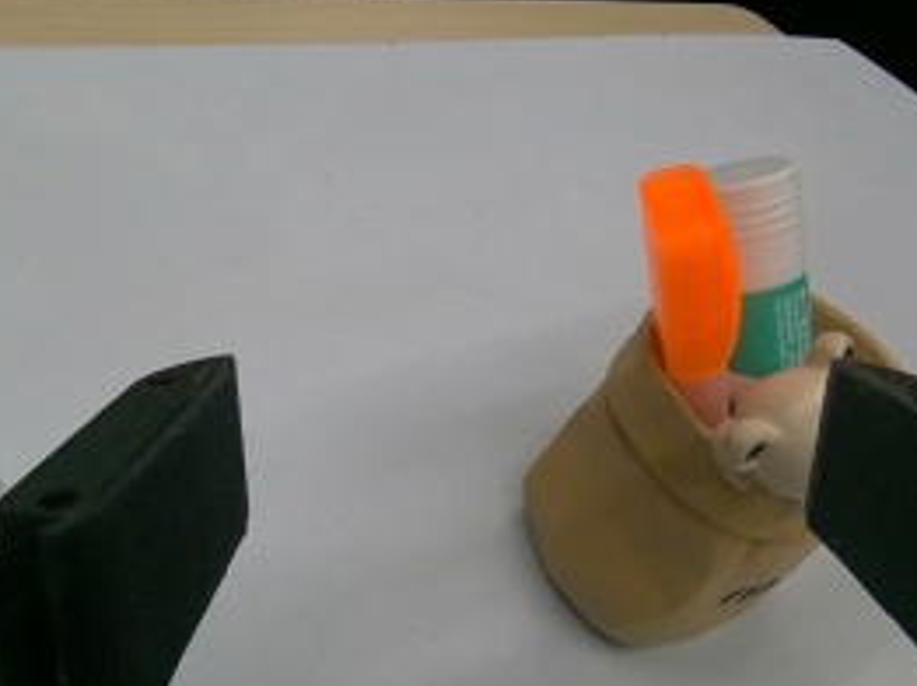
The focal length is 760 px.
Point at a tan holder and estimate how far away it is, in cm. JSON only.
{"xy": [666, 544], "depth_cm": 18.0}
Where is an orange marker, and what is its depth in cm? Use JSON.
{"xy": [687, 232], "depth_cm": 14.9}
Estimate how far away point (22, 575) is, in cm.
6.8
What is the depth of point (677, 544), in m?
0.178
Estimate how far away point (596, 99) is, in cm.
42.4
